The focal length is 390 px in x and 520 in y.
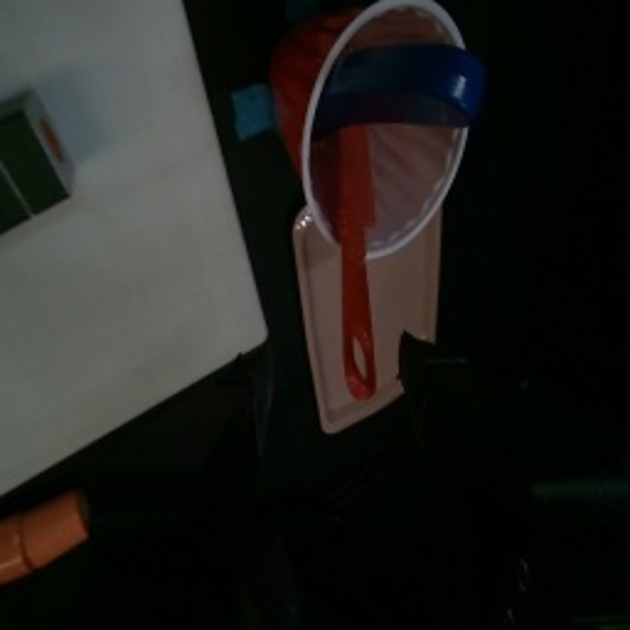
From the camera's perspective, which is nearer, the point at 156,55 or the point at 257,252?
the point at 156,55

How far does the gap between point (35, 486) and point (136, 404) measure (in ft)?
0.304

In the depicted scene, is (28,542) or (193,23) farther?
(28,542)

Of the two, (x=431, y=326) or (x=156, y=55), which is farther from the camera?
(x=431, y=326)

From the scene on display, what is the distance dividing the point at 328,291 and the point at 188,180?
151 millimetres

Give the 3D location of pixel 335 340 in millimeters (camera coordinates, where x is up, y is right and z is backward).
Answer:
(-19, 19, -399)

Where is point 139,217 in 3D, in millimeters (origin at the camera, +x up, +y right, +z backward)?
(51, -123, -264)

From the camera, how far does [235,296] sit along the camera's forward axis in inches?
12.72

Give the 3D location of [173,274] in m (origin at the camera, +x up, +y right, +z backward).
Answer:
(0.024, -0.109, -0.291)

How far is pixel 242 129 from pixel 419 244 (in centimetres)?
21.0

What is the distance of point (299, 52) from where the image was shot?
21.3 centimetres

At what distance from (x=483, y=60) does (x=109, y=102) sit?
30.4 cm

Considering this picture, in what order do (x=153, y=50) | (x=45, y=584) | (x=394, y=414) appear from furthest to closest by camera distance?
1. (x=394, y=414)
2. (x=45, y=584)
3. (x=153, y=50)

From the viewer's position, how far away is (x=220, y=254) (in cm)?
30.2

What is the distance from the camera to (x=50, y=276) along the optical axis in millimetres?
254

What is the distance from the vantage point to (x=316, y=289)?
35.9 cm

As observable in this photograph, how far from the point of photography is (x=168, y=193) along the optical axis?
10.47 inches

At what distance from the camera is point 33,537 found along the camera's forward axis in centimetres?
30.4

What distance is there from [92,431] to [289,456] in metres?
0.204

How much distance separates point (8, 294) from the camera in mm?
247

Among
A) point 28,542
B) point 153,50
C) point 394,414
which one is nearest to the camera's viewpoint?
point 153,50

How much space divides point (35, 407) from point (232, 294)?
159mm

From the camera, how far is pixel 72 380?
0.290 meters
